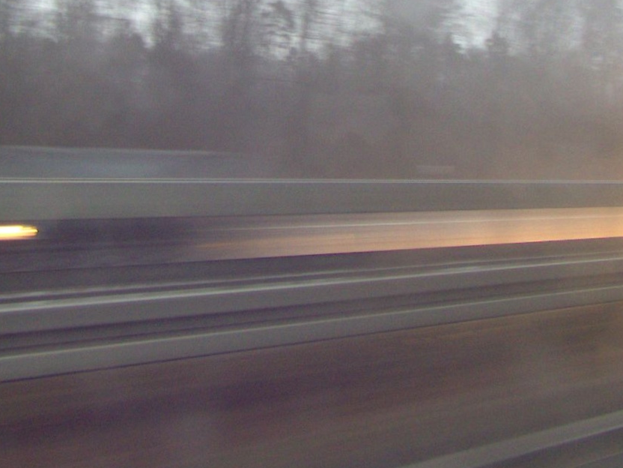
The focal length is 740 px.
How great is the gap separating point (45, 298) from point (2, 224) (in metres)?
0.41

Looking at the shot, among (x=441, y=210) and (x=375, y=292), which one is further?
(x=441, y=210)

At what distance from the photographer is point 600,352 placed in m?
5.73

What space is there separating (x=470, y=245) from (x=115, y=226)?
329cm

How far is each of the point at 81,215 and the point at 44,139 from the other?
1.35ft

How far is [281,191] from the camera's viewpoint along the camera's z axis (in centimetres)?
409

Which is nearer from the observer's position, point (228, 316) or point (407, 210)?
point (228, 316)

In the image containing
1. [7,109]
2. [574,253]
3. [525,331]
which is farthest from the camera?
[525,331]

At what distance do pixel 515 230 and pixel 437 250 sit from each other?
134 cm

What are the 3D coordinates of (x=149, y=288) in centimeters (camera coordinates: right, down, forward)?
(-82, 26, 370)

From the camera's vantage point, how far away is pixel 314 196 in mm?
4221

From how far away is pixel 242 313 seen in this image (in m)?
3.82

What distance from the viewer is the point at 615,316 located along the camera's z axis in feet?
22.4

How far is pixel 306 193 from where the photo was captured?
13.8 feet

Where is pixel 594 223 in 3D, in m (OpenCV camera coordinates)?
(2.16, -0.10, 6.05)

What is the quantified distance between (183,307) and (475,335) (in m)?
3.20

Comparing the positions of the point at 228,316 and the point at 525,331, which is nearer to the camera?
the point at 228,316

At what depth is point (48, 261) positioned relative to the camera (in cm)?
351

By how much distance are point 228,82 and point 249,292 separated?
147 ft

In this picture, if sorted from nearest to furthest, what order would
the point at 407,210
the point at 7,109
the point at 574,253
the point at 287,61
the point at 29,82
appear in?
the point at 7,109 → the point at 407,210 → the point at 574,253 → the point at 29,82 → the point at 287,61

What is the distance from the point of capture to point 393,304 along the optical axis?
4435 mm

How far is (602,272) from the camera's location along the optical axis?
18.6 ft

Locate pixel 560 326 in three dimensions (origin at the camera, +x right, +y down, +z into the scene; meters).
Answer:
(1.91, 0.67, 6.10)
